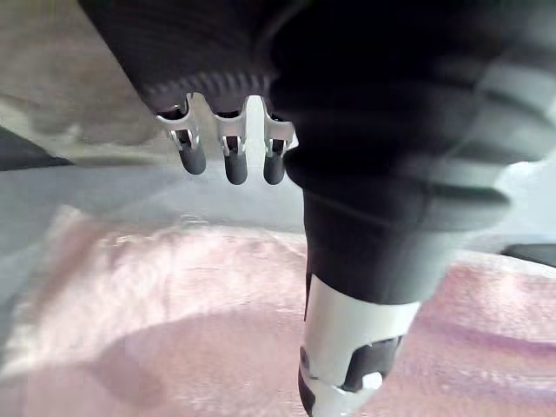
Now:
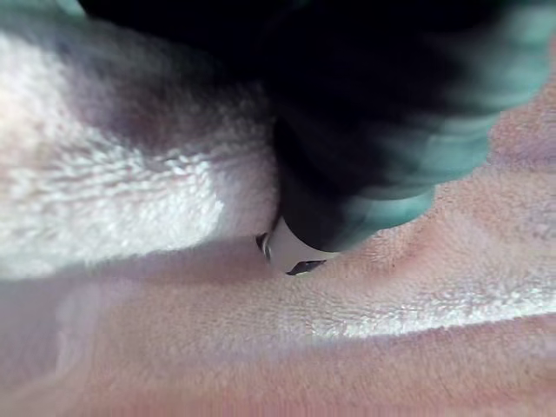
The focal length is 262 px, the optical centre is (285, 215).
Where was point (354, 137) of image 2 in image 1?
on the gripper
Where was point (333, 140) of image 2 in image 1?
on the gripper
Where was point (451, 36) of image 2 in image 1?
on the gripper
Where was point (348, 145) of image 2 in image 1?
on the gripper
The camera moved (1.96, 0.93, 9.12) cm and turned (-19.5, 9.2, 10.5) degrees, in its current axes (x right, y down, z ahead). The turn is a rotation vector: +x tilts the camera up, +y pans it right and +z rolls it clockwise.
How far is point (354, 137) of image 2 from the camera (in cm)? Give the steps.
Match in image 1: it moves with the camera, so can't triangulate
Estimated depth ≈ 5.7 cm
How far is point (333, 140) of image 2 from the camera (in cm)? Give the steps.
Match in image 1: it moves with the camera, so can't triangulate
Estimated depth ≈ 6.1 cm
